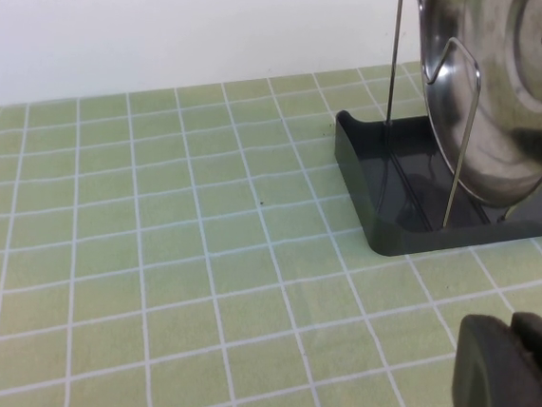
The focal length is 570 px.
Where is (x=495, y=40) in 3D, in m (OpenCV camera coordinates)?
(0.165, -0.120, 0.424)

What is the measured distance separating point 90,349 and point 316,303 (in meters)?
0.152

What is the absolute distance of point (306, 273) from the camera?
41.7cm

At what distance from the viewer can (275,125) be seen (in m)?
0.553

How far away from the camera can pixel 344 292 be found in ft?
1.323

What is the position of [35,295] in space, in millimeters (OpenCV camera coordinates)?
(-165, 65, 407)

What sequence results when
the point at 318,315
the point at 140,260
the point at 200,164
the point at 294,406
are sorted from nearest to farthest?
1. the point at 294,406
2. the point at 318,315
3. the point at 140,260
4. the point at 200,164

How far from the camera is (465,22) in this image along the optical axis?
448mm

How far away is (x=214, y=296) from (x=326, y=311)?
7.9 centimetres

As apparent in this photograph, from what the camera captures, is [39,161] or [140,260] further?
[39,161]

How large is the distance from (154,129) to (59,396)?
0.903 ft

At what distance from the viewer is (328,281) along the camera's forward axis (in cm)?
41.1

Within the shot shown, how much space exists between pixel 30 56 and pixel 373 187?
1.131ft

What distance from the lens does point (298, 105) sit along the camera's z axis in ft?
1.891

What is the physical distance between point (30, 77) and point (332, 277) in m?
0.362

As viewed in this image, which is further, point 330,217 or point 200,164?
point 200,164

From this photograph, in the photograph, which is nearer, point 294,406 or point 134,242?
point 294,406

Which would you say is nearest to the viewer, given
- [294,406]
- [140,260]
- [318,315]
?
[294,406]

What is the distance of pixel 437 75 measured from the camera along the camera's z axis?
1.568 feet

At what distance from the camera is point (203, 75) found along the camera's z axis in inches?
23.54

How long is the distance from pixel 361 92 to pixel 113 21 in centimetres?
25.1

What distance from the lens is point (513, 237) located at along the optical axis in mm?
433

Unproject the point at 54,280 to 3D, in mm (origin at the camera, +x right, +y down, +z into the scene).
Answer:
(-156, 55, 417)
